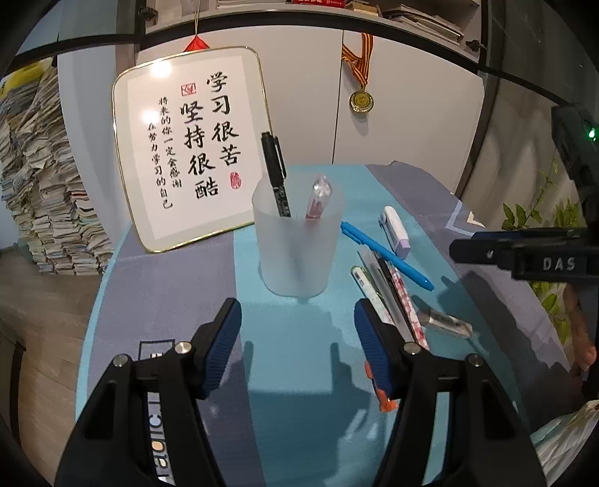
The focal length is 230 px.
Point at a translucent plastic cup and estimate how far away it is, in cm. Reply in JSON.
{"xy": [296, 247], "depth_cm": 16.4}
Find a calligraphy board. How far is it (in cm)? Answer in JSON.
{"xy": [190, 115], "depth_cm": 21.3}
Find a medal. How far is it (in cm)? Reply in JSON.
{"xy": [360, 100], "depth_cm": 48.8}
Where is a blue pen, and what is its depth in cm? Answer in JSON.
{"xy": [352, 232], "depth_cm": 27.1}
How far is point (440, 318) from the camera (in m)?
0.183
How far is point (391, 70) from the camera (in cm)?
44.1
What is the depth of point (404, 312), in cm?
19.3
